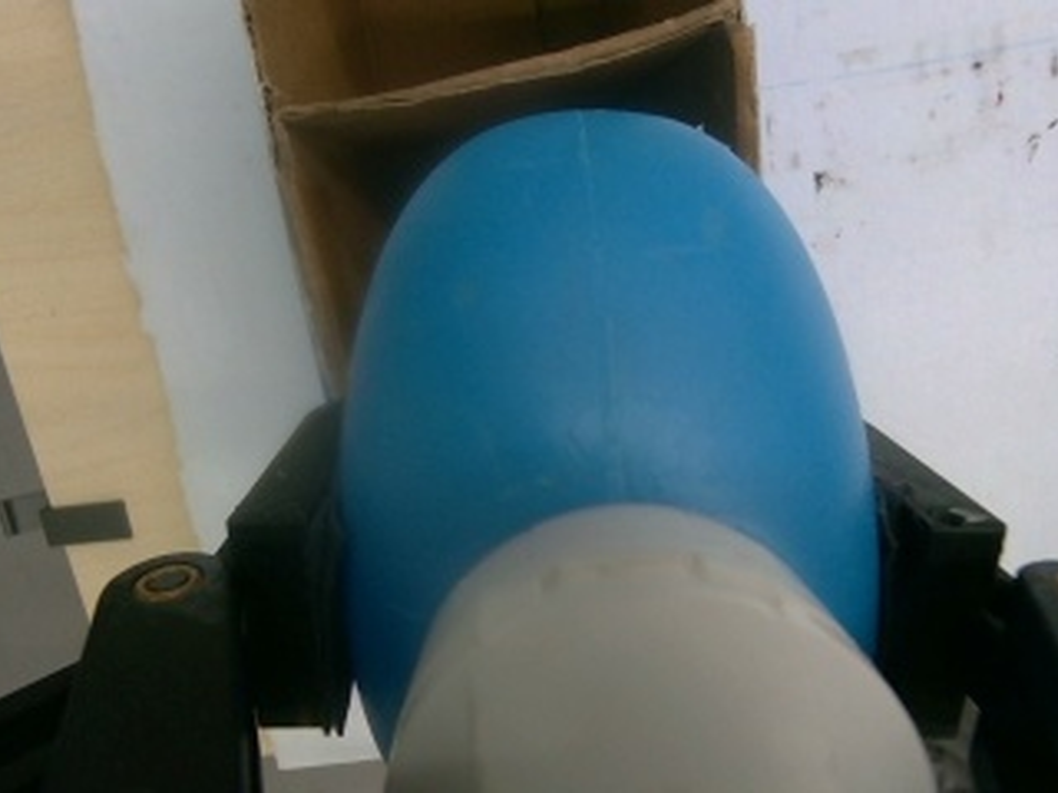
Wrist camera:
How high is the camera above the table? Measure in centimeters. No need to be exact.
33 cm
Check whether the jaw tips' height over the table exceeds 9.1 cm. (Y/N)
Y
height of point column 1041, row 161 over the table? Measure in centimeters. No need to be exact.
0 cm
